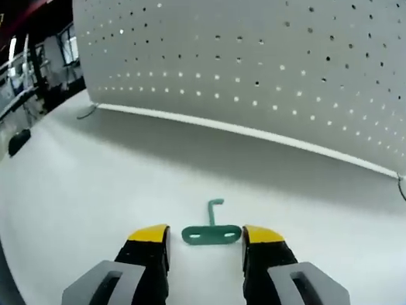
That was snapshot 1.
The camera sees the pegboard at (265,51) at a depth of 15 cm.
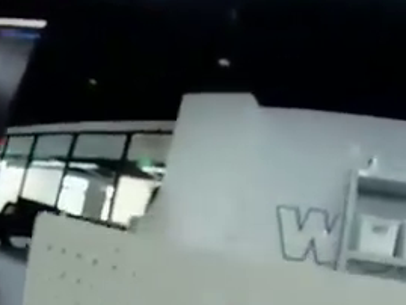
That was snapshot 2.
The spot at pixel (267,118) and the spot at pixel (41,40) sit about 264 cm from each other.
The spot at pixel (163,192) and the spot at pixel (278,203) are 107 cm apart.
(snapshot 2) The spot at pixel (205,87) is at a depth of 323 cm.
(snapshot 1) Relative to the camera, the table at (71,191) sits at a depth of 15 cm.
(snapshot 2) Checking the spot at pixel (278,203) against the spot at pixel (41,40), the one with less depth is the spot at pixel (41,40).
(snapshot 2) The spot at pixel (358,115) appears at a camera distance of 281 cm.
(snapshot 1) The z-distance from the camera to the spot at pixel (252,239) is 8 cm.
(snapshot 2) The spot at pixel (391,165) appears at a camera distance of 252 cm.
